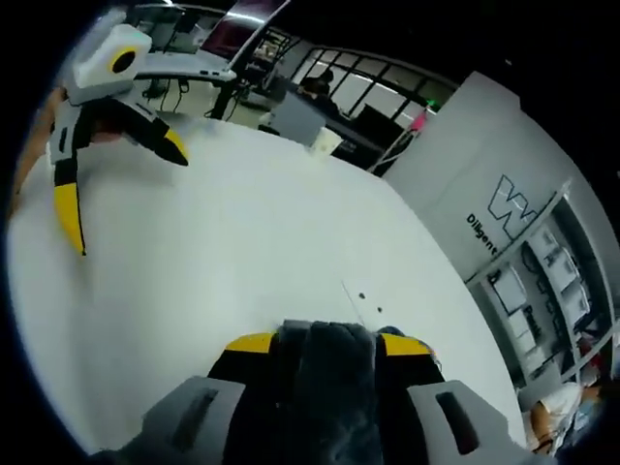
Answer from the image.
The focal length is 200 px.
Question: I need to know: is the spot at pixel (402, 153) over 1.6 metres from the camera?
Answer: Yes.

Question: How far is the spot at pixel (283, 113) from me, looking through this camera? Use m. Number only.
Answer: 2.21

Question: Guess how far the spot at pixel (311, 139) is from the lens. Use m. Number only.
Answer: 1.88

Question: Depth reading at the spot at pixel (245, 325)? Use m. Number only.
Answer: 0.16

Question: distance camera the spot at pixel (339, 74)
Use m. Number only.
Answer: 3.84

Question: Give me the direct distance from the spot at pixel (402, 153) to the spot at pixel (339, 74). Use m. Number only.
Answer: 3.51

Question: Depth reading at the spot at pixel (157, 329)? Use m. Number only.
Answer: 0.11

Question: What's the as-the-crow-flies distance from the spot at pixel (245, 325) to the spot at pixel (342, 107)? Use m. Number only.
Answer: 4.77

